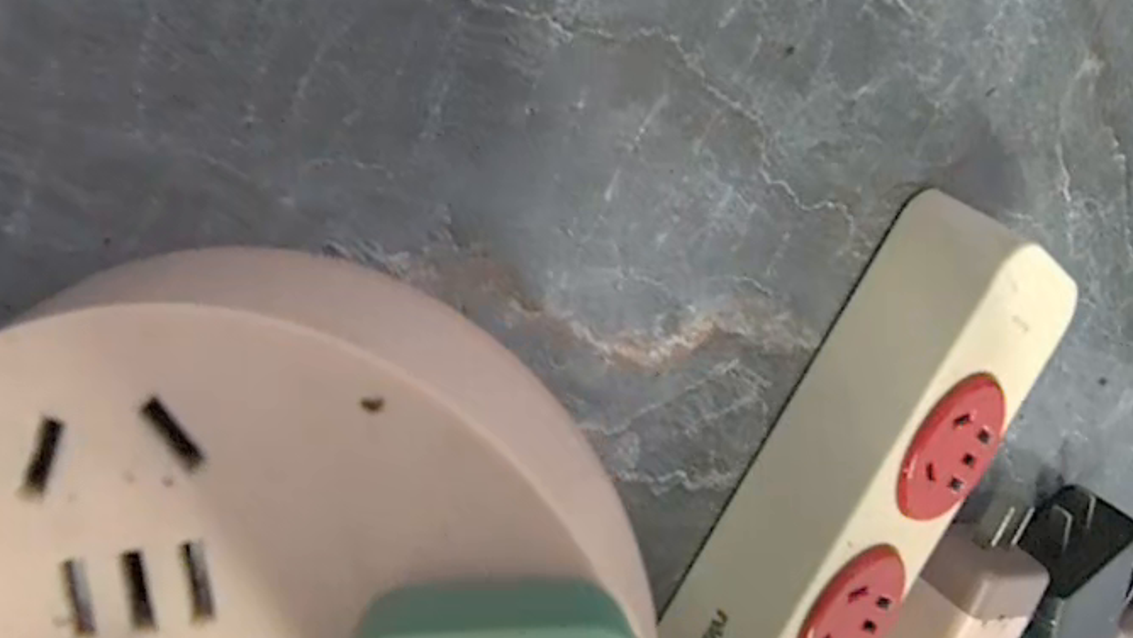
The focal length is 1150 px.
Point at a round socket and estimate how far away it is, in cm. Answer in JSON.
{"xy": [957, 440], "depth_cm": 26.5}
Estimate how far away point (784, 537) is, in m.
0.266
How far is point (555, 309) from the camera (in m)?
0.219
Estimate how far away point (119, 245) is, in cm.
16.4
